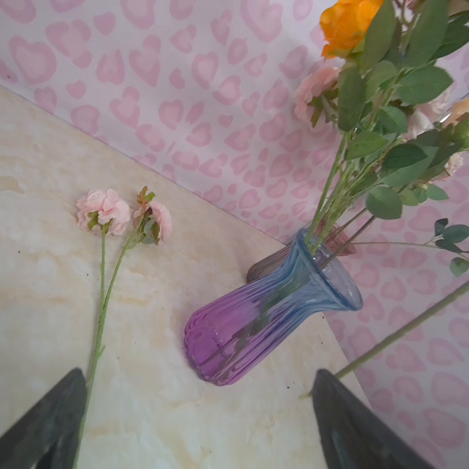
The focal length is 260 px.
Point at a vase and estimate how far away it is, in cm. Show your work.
Position in the image: (236, 329)
Edges: (186, 353), (340, 263)
Apparent span = sqrt((340 - 186)**2 + (353 - 263)**2) = 178 px
Physical span ~ 23.2 cm
Distance from the camera = focal length * physical span / apparent span = 260 * 23.2 / 178 = 33.9 cm
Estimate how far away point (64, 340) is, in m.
0.282
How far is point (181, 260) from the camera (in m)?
0.500
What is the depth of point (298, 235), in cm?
29.1
